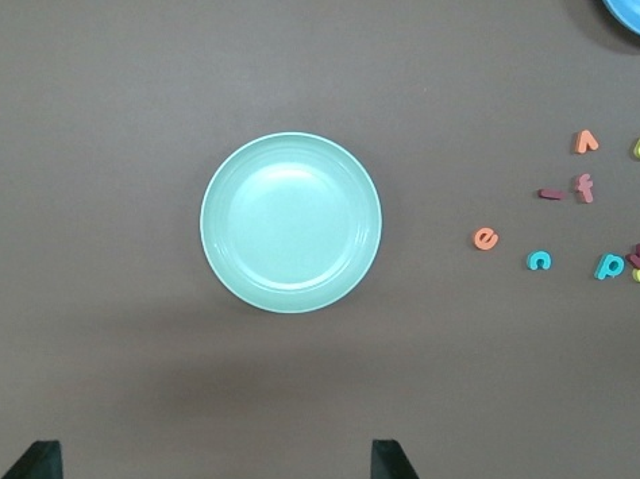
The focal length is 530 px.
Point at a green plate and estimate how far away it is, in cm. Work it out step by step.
Pixel: (290, 221)
Edges: (227, 159), (354, 286)
Size in the image = √((354 - 227)² + (286 - 159)²) = 180 px
Actual size ≈ 19.7 cm
Distance = focal length × actual size / size in the image = 530 × 19.7 / 180 = 58.0 cm
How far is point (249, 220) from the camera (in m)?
0.589
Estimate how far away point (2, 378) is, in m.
0.612
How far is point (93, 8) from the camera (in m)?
0.558
